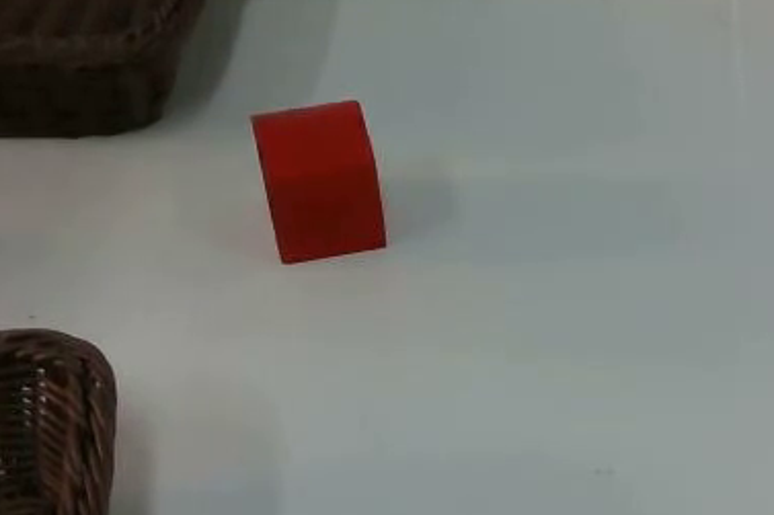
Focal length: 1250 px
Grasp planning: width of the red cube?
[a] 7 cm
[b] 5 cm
b
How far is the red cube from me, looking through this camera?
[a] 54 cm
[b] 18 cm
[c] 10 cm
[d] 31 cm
a
